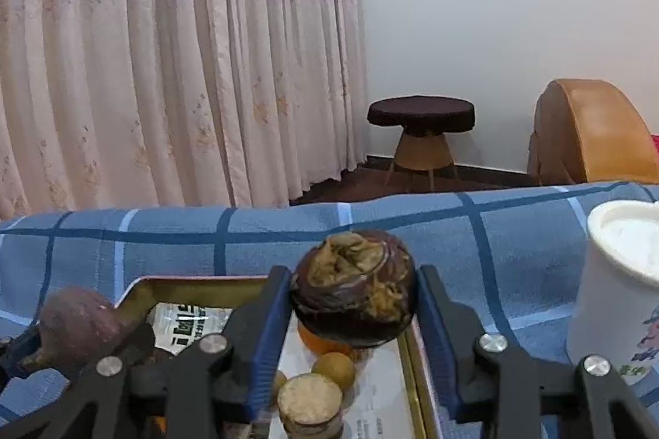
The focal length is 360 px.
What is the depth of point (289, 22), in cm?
175.5
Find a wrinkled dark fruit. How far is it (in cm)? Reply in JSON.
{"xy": [353, 292], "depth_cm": 10.0}
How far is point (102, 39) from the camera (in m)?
0.902
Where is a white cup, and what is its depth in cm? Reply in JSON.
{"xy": [652, 261], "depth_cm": 13.9}
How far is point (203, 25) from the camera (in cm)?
123.4
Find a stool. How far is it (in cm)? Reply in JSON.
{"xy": [427, 119], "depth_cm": 185.8}
